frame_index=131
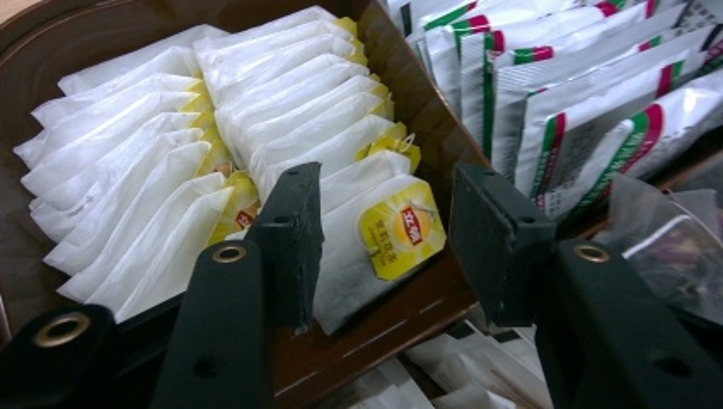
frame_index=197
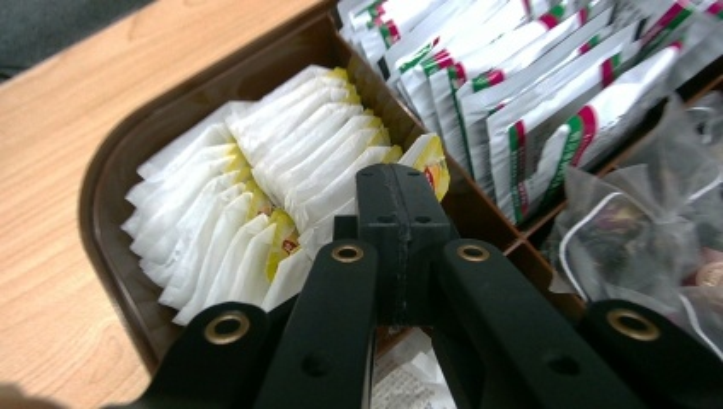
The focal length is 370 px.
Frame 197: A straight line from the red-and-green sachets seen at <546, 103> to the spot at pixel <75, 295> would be 235 millimeters long.
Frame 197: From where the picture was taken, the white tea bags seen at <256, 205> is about 164 millimeters away.
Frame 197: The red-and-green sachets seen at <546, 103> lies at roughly 148 millimeters from the camera.
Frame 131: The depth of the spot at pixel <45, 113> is 111 millimeters.
